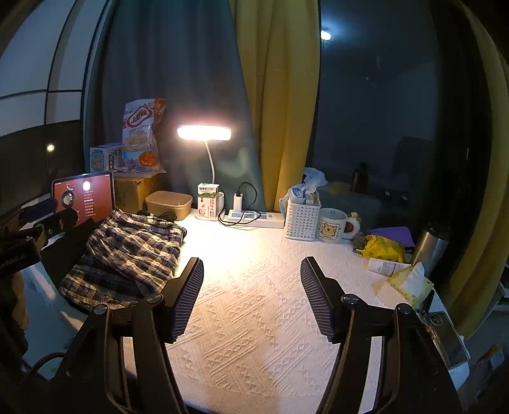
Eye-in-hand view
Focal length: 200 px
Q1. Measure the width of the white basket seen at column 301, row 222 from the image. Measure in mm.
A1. It measures about 94 mm.

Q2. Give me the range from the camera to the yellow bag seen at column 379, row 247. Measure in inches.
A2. Approximately 16.9 in.

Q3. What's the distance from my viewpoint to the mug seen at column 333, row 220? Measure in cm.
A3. Roughly 53.4 cm from the viewpoint.

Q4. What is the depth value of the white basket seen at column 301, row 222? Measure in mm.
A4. Its depth is about 552 mm.

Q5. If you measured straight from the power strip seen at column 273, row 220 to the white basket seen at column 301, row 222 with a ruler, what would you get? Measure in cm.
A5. Roughly 11.0 cm.

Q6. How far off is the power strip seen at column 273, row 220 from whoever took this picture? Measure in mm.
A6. It's roughly 634 mm from the lens.

